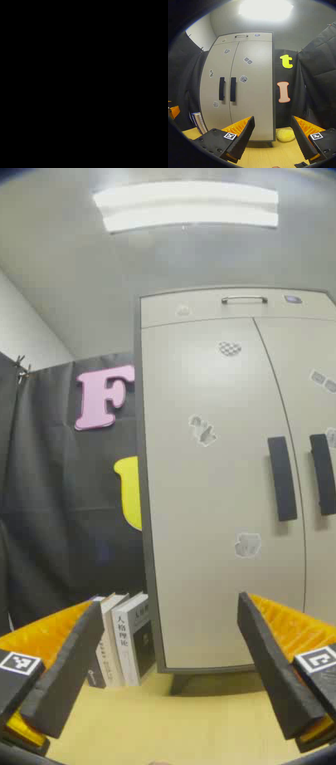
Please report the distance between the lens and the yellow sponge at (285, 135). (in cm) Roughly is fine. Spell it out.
forty-eight centimetres
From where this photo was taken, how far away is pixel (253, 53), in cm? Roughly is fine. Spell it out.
forty-six centimetres
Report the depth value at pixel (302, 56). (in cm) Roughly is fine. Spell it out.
seventy-nine centimetres
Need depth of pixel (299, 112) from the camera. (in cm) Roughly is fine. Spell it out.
eighty centimetres
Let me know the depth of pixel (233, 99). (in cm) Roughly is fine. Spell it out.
forty centimetres
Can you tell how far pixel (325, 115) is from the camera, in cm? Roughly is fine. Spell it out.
forty-one centimetres
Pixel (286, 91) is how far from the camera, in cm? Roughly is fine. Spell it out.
ninety-three centimetres
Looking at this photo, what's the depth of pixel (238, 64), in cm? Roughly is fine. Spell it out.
forty-five centimetres
